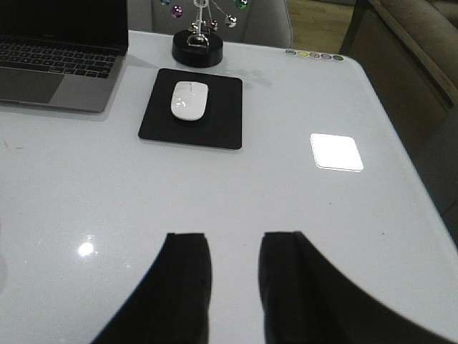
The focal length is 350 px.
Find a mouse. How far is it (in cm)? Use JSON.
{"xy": [188, 103], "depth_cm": 58.7}
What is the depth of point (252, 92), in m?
0.674
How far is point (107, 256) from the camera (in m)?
0.404
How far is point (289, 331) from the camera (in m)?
0.076
